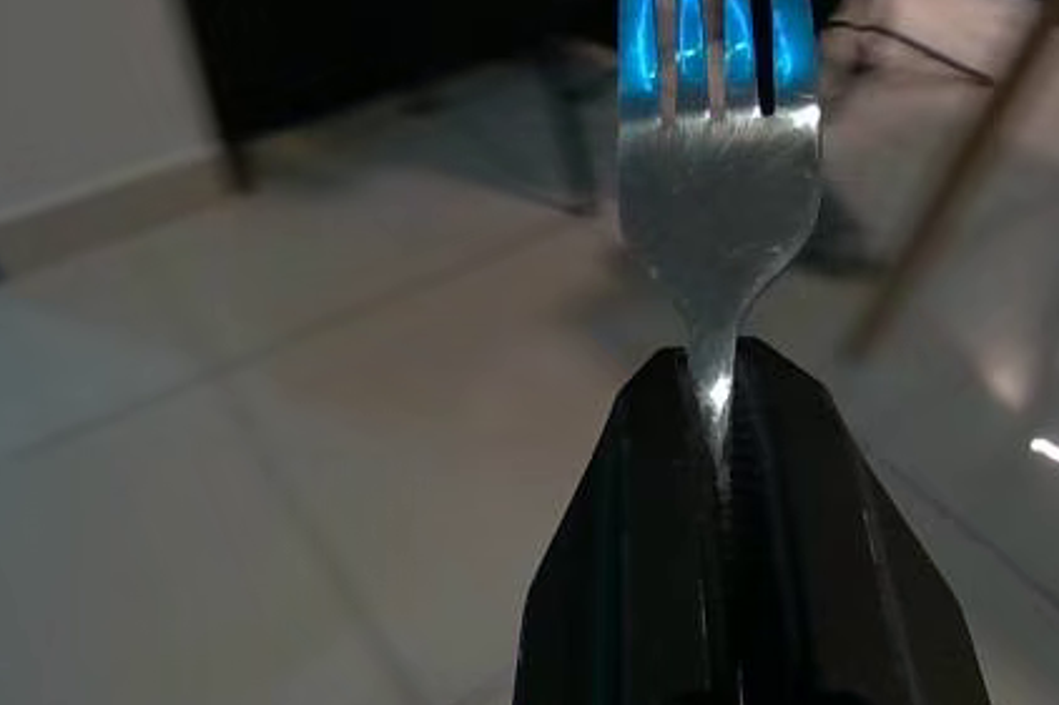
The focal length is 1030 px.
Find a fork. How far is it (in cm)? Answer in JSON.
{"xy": [718, 169], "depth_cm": 11.4}
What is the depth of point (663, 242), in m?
0.112
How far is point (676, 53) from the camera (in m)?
0.123
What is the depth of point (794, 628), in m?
0.067
